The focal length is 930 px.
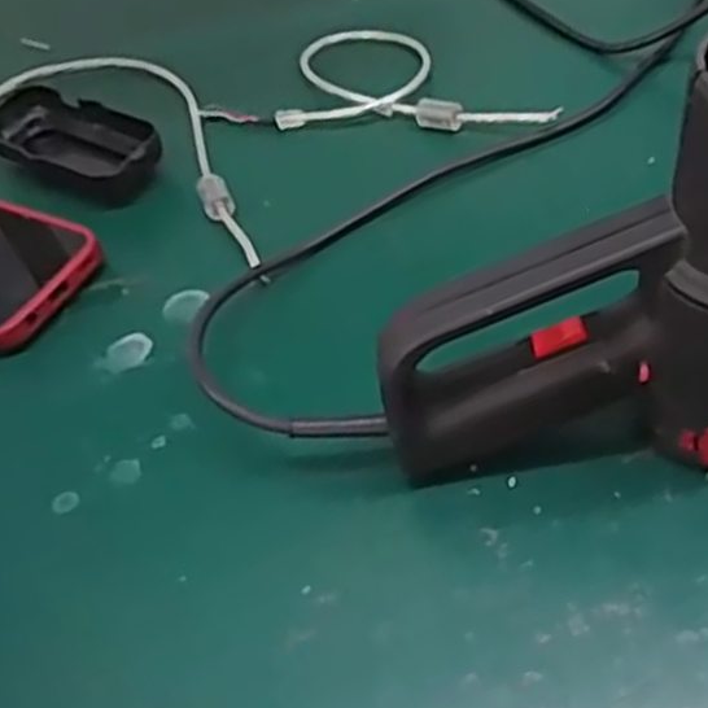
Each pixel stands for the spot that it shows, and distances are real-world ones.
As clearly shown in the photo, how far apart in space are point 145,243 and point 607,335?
0.965 ft

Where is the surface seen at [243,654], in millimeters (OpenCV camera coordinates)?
(-42, 122, 384)

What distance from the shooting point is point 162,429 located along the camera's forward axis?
46.8 cm

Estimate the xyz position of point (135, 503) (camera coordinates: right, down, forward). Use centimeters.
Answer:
(-9.5, 6.9, 44.4)

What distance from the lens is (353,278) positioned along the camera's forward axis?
518mm

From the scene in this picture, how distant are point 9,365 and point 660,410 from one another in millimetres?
325

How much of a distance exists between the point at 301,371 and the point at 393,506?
100 mm

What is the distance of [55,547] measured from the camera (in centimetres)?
43.6

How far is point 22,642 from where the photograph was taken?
0.41 meters

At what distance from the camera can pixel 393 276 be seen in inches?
20.26

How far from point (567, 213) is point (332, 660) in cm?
26.6

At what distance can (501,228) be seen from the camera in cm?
51.4

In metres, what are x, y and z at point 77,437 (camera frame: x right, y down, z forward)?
(-0.126, 0.041, 0.473)

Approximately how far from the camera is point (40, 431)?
18.85 inches

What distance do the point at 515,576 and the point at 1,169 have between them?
41.7cm

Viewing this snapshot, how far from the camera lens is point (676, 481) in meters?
0.39

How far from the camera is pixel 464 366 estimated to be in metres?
0.38
